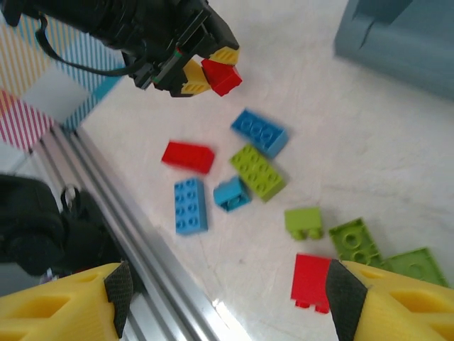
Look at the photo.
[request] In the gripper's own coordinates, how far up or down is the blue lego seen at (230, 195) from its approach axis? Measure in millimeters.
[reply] Down 79 mm.
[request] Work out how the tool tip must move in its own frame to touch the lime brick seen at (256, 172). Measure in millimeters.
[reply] Right 33 mm; down 62 mm; forward 204 mm.
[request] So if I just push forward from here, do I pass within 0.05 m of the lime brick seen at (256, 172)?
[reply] No.
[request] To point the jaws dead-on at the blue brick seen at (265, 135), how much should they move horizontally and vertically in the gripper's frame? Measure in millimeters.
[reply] Right 45 mm; down 31 mm.
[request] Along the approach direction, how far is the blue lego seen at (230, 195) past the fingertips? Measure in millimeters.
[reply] ~182 mm.
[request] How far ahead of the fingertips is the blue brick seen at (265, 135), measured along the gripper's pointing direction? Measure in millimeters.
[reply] ~235 mm.
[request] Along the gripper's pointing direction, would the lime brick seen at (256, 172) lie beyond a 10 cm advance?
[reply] Yes.
